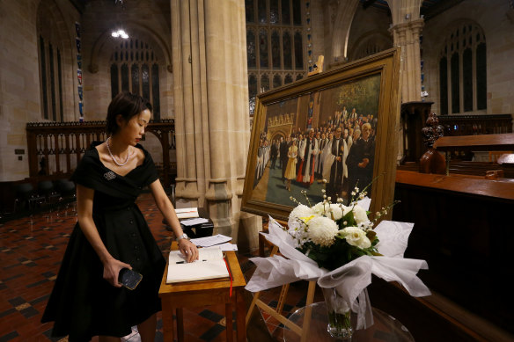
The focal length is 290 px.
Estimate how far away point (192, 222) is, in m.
2.377
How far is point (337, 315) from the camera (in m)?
1.005
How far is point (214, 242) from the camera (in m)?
1.922
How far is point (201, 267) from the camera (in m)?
1.424
